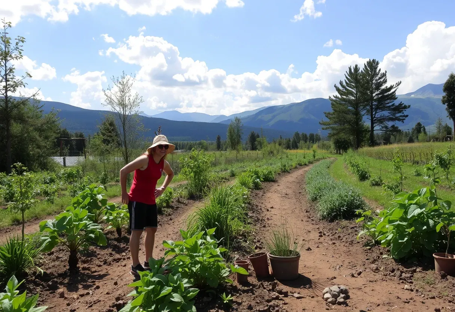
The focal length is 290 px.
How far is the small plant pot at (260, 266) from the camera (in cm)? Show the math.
Opposite edges: (257, 252), (261, 278)
Physical size: about 33.3 cm
Size in pixels = sqrt((261 - 257)^2 + (278 - 252)^2) = 26 px
Depth = focal length * physical size / size in pixels = 290 * 33.3 / 26 = 371.4 cm
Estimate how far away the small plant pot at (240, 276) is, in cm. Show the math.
Opposite edges: (241, 259), (240, 284)
Physical size: about 29.9 cm
Size in pixels = sqrt((241 - 240)^2 + (284 - 259)^2) = 25 px
Depth = focal length * physical size / size in pixels = 290 * 29.9 / 25 = 346.8 cm
